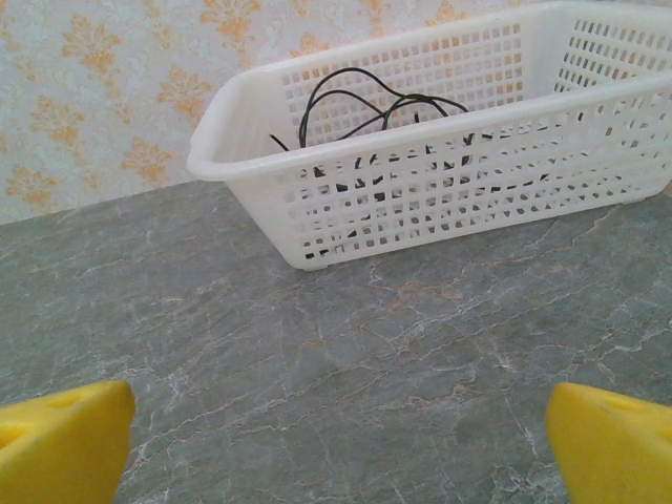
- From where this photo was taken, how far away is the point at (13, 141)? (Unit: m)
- Looks like 0.448 m.
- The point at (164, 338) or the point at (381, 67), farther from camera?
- Looks like the point at (381, 67).
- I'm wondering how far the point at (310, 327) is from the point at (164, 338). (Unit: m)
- The distance is about 0.102 m.
